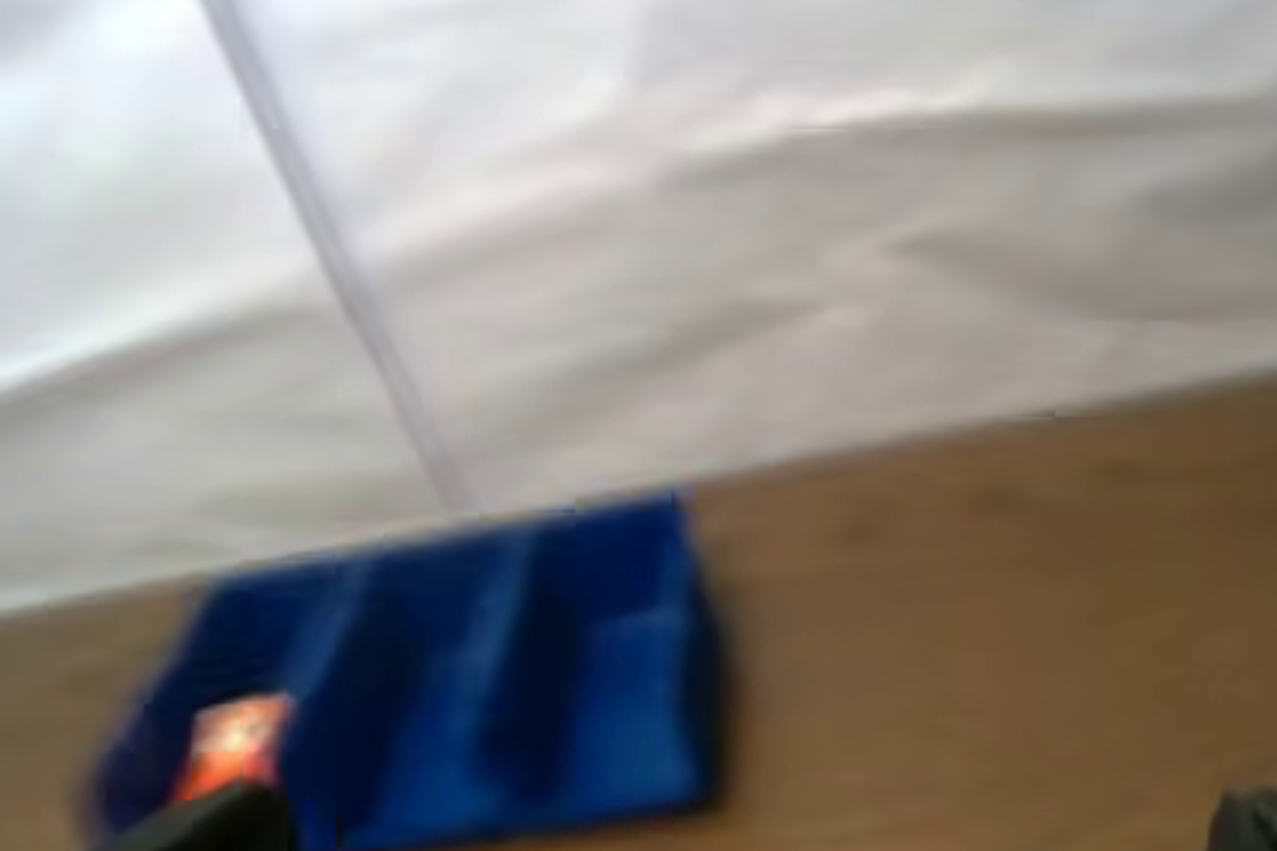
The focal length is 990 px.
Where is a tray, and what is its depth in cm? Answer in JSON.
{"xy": [436, 699], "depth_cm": 57.1}
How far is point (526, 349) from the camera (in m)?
0.625
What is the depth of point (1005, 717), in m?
0.475
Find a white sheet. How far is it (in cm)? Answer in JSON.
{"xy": [855, 208], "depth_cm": 56.9}
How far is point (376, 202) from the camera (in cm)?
56.9
